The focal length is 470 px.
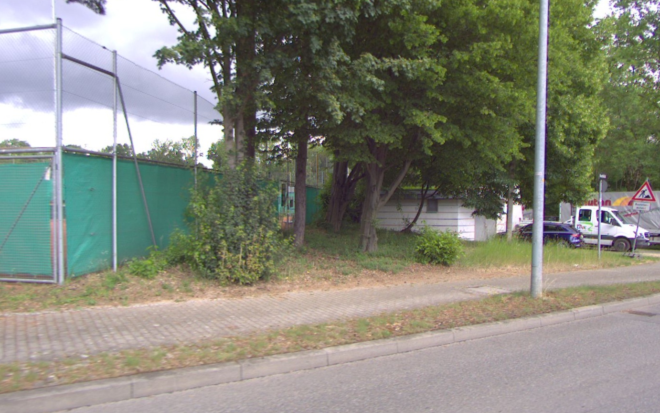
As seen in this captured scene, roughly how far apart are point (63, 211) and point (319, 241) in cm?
744

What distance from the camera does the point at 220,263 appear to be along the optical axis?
25.8 feet

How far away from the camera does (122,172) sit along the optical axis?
904 centimetres

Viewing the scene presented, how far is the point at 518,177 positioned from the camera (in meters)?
19.5

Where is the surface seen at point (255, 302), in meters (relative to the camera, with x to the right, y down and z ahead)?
(-1.12, 1.39, 6.98)

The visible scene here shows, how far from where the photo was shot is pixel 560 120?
1577 centimetres

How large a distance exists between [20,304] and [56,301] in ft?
1.39

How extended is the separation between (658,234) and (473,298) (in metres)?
28.0

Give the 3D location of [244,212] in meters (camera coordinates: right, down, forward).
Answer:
(-1.51, 0.11, 8.19)

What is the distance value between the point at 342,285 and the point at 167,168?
5022 millimetres

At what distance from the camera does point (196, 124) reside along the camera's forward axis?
39.9 feet

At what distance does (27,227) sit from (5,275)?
4.95 feet

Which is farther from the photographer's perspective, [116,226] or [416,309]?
[116,226]

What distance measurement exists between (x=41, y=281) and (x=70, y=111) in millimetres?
2664

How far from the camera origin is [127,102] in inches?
352

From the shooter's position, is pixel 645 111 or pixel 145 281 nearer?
pixel 145 281

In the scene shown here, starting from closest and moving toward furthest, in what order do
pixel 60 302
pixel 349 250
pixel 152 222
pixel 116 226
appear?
pixel 60 302
pixel 116 226
pixel 152 222
pixel 349 250

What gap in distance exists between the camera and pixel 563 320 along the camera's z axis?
7.57 metres

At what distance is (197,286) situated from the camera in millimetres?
7564

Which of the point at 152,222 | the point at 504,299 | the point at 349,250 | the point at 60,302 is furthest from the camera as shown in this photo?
the point at 349,250

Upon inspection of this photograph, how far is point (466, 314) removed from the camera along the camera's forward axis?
683 centimetres

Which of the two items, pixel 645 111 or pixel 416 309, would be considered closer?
pixel 416 309

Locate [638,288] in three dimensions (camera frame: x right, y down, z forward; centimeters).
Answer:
(636, 165, 1001)
